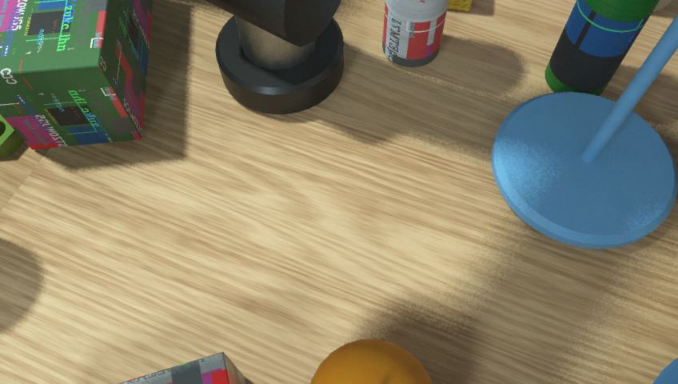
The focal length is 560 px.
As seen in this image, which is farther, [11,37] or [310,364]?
[11,37]

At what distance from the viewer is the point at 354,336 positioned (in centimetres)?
39.4

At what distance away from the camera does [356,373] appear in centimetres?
31.4

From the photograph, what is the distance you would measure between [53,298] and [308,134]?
0.763 ft

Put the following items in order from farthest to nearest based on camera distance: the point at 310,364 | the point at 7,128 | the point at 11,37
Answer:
1. the point at 7,128
2. the point at 11,37
3. the point at 310,364

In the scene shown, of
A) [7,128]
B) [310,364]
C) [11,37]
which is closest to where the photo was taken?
[310,364]

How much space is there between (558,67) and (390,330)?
0.267m

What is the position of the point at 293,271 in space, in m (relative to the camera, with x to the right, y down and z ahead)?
(-0.034, 0.059, 0.418)

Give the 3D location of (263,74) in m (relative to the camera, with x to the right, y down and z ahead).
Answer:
(-0.063, -0.097, 0.465)

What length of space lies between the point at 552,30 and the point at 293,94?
0.262 metres

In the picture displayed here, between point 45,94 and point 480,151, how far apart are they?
0.343 metres

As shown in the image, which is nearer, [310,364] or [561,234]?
[310,364]

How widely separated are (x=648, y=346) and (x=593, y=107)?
192mm

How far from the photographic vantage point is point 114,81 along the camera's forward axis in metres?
0.425

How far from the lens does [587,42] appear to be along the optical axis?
0.437 metres

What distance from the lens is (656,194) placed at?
1.389 ft

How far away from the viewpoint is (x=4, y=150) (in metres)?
0.464

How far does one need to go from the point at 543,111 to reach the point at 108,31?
350 mm

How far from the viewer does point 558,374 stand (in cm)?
37.9

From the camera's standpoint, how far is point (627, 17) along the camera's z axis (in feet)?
1.330

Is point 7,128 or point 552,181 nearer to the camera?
point 552,181

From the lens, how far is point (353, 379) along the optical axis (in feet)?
1.023

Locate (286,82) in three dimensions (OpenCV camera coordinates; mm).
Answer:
(-43, -91, 460)
